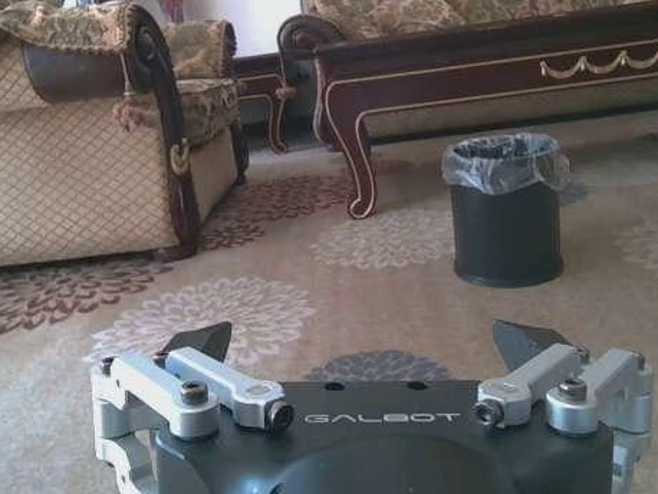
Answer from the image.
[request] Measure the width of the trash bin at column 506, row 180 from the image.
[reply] 20.0cm
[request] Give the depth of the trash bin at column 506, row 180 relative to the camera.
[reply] 104.7cm
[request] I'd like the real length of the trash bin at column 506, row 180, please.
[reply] 31.2cm
